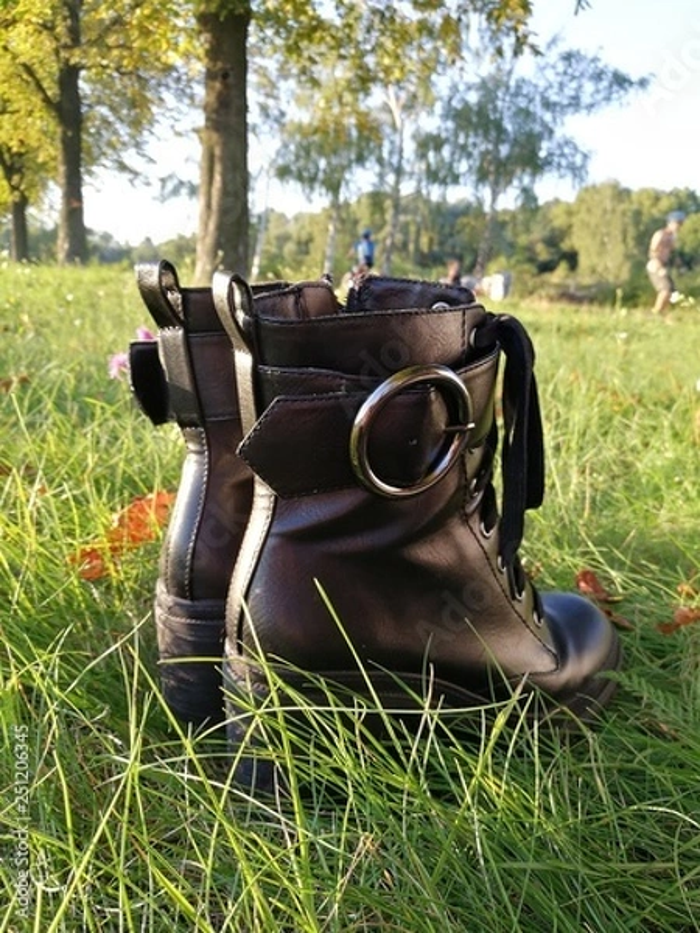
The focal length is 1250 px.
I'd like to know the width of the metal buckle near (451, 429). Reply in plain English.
The width across the metal buckle near (451, 429) works out to 5.2 centimetres.
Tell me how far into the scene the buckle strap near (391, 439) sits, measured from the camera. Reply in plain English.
Seen from the camera, the buckle strap near (391, 439) lies at a depth of 59.8 centimetres.
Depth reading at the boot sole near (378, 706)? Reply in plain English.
The distance from the camera to the boot sole near (378, 706) is 60.2 centimetres.
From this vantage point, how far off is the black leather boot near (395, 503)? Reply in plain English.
Measured from the camera, the black leather boot near (395, 503) is 61.9 centimetres away.
